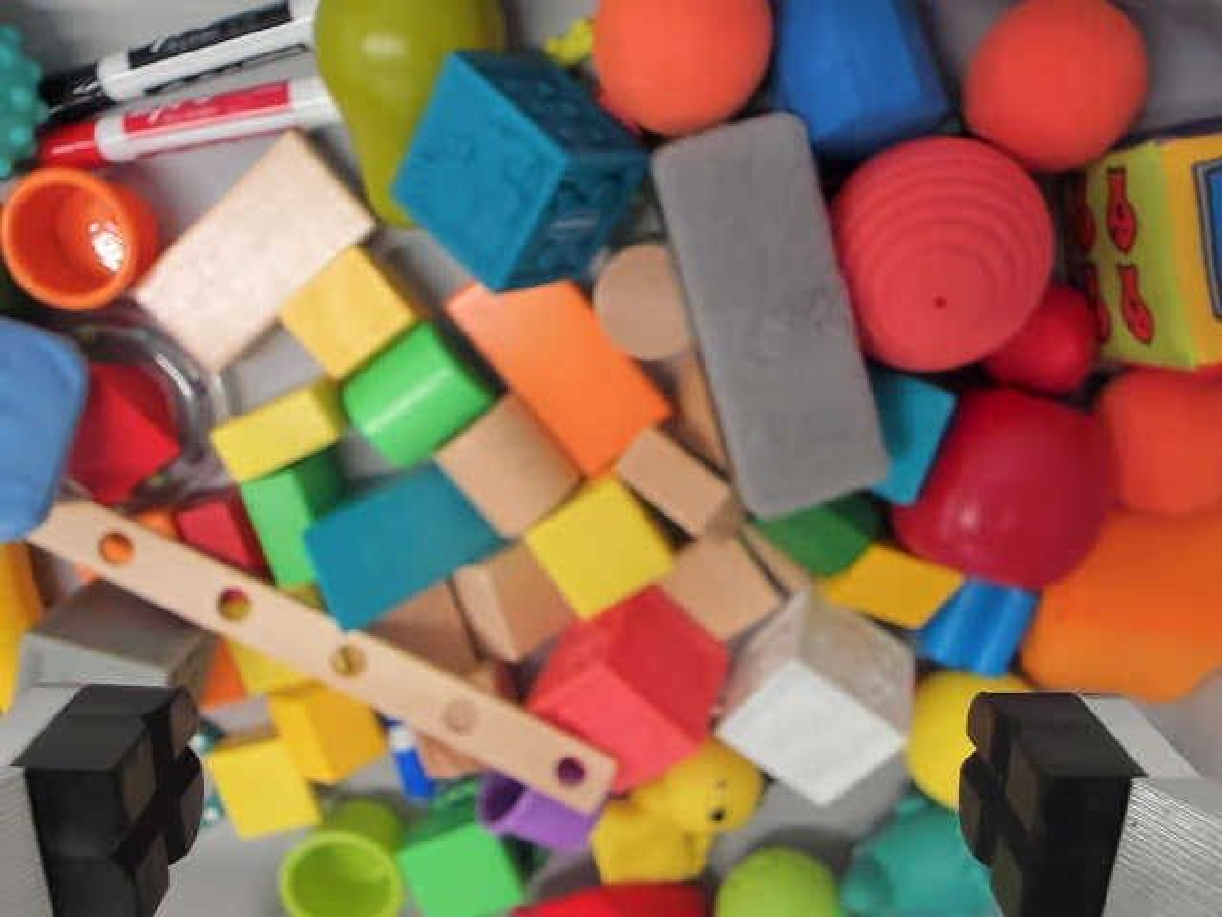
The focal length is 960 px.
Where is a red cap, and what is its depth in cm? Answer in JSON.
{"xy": [73, 146], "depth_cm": 36.6}
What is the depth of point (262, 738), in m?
0.433
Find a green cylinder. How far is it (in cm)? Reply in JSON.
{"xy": [415, 390], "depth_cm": 37.1}
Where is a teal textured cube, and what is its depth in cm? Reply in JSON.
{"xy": [520, 167], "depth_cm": 30.6}
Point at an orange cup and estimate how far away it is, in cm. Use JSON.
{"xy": [73, 232], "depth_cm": 38.4}
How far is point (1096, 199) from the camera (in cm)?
36.7
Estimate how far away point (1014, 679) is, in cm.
41.8
